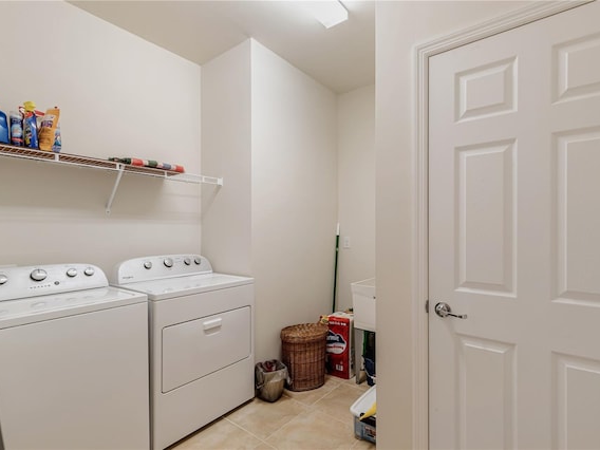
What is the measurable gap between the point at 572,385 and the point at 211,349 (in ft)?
6.09

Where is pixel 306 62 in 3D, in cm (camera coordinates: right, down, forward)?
(6, -138, 303)

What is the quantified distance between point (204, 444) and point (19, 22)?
2.66 meters

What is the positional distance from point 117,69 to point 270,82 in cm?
109

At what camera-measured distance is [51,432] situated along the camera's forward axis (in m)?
1.62

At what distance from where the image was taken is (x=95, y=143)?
7.96 feet

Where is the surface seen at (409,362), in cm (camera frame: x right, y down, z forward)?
(51, 64, 162)

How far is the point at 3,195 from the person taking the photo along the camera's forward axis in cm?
206

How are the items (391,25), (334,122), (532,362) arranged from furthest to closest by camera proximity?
(334,122), (391,25), (532,362)

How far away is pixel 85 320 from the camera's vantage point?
1726 mm

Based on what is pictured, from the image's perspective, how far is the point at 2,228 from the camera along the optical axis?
6.75ft

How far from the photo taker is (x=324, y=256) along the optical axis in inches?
136

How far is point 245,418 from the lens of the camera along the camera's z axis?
2.34m

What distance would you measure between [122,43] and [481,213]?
261 centimetres

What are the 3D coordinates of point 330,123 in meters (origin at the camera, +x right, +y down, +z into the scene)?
(0.30, -1.01, 3.53)

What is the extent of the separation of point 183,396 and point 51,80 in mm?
2064

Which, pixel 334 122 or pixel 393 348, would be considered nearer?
pixel 393 348

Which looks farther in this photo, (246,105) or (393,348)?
(246,105)

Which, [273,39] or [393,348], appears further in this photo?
[273,39]

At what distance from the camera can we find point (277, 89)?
2923mm

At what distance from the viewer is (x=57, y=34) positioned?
2.27 meters

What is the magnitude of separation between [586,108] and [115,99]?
269 centimetres

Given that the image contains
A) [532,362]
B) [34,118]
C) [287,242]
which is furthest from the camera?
[287,242]
